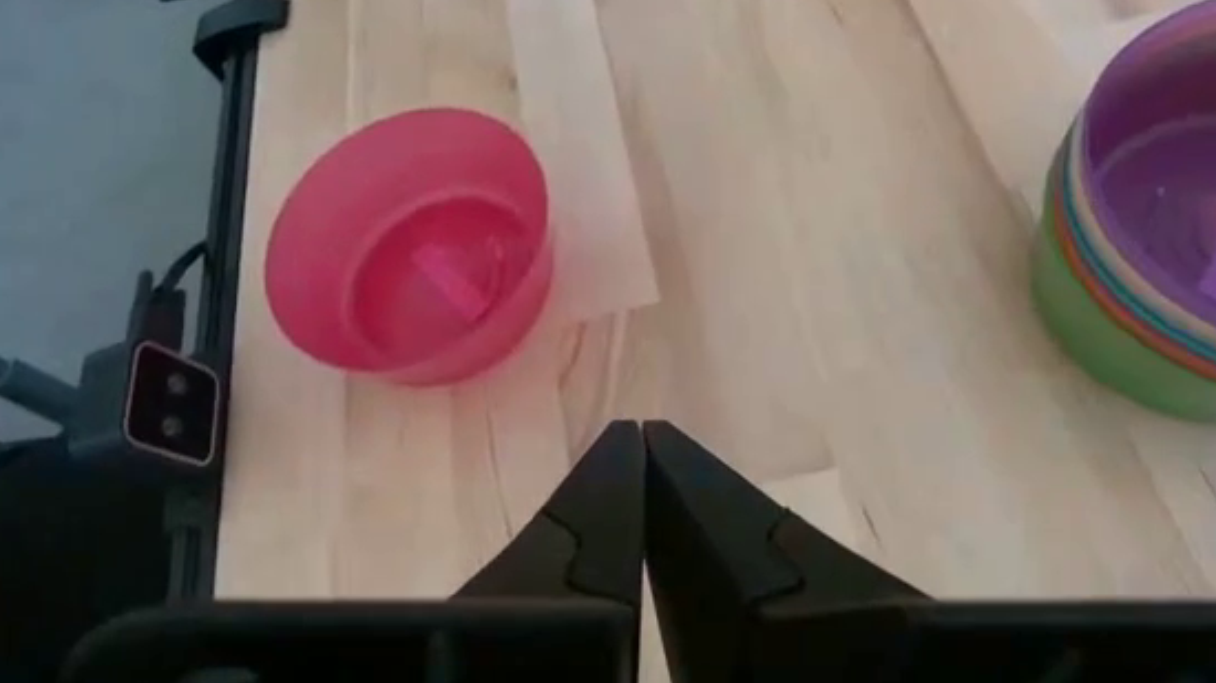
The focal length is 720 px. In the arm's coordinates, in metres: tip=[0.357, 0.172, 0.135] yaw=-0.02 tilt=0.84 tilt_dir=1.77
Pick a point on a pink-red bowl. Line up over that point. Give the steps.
Pink-red bowl: pixel (410, 244)
Where the gripper would land: (718, 568)
Error right in the picture ~ -0.127 m
Error up in the picture ~ 0.144 m
Picture right, in the arm's axes = (cos(yaw), sin(yaw)) = (cos(-0.02), sin(-0.02)) = (1.000, -0.020)
Picture up, in the arm's axes = (-sin(yaw), cos(yaw)) = (0.020, 1.000)
Move = error right * picture right + error up * picture up = -0.127 * (1.000, -0.020) + 0.144 * (0.020, 1.000) = (-0.124, 0.147) m
Target = tip + move = (0.357, 0.172) + (-0.124, 0.147) = (0.233, 0.319) m
Length of the move = sqrt((-0.124)**2 + 0.147**2) = 0.192 m
Lined up before the move (within 0.02 m)? 0.192 >= 0.02, so no
